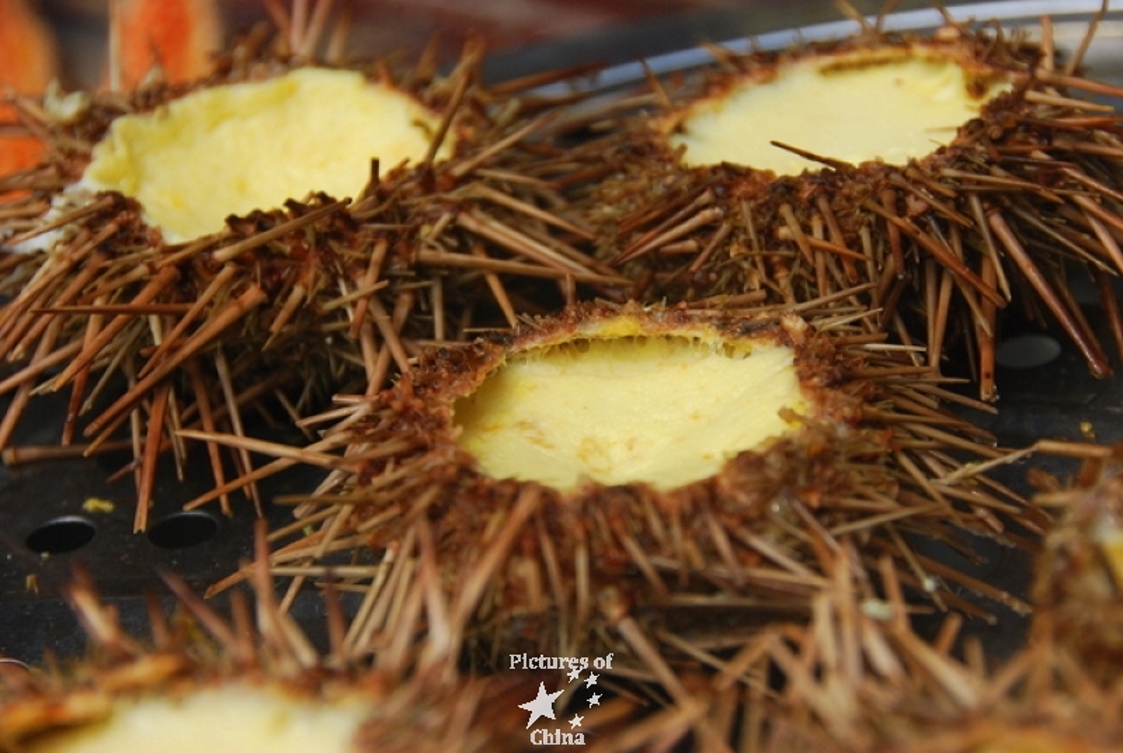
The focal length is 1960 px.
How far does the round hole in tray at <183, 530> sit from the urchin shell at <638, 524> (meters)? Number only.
0.091
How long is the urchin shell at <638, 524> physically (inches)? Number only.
3.5
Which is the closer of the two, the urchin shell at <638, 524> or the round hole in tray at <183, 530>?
urchin shell
